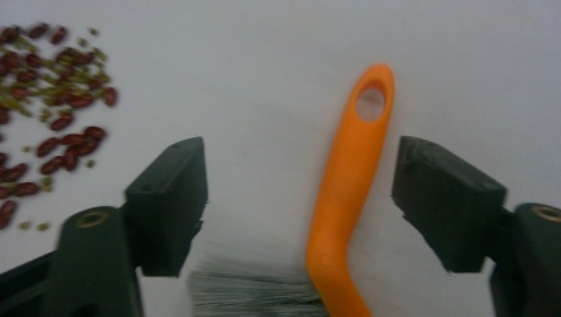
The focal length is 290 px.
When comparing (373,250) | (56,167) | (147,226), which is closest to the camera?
(147,226)

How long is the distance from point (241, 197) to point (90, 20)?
176mm

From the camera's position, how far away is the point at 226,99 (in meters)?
0.177

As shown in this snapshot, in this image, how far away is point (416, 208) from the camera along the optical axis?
87 millimetres

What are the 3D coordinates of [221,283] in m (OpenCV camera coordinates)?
(-0.030, 0.064, 0.147)

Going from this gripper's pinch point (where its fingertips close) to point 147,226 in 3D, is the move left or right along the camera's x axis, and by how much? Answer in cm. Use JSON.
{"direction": "left", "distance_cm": 4.1}

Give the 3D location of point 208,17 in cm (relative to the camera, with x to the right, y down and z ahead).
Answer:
(-5.0, -9.7, 19.8)

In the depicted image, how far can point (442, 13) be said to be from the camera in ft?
0.592

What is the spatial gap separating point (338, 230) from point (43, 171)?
6.97 inches

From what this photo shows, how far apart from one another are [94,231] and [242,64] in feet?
0.473

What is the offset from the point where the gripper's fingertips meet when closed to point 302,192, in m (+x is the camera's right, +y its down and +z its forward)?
(0.003, 0.012, 0.044)

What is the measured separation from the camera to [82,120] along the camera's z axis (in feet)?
0.598

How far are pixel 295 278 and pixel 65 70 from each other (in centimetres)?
20.2

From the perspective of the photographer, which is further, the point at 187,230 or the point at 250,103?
the point at 250,103

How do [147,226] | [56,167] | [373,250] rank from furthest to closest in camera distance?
[56,167]
[373,250]
[147,226]

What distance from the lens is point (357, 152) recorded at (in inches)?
5.74

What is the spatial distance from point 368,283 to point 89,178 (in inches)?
6.58

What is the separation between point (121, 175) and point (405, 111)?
17.0 cm

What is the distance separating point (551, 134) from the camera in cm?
15.2

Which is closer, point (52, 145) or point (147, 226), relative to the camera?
point (147, 226)

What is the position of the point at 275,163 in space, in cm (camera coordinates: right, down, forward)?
(-0.2, 0.3, 16.2)

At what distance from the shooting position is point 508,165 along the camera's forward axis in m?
0.149

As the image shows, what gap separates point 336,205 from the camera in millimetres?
141

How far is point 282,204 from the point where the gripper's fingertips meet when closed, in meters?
0.047

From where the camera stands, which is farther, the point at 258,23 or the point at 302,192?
the point at 258,23

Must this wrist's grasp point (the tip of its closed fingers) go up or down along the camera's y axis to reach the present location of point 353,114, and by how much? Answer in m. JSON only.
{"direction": "up", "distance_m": 0.030}

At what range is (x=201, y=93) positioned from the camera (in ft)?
0.592
